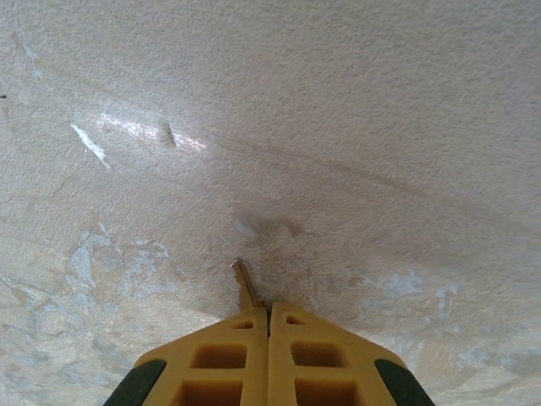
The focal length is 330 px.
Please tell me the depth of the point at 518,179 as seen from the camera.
6.6 cm
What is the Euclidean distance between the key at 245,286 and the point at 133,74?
5.7 cm
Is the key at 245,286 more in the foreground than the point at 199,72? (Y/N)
N
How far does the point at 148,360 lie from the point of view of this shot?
6.4 cm
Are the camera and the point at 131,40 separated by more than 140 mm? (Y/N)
N
